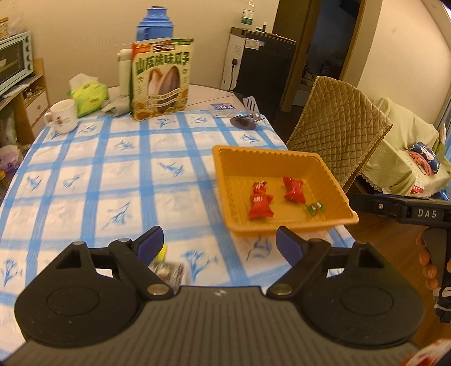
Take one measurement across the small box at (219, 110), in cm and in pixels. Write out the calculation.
Real span ≈ 9.2 cm
Opposite edges: (209, 110), (236, 110)
Apparent span = 236 - 209 = 27 px
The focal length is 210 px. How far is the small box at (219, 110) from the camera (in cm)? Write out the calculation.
Depth = focal length × real span / apparent span = 210 × 9.2 / 27 = 71.6 cm
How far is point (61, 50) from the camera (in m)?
0.831
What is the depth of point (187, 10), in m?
0.914
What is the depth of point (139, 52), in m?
0.449
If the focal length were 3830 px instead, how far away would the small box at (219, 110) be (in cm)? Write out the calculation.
Depth = focal length × real span / apparent span = 3830 × 9.2 / 27 = 1305.0 cm
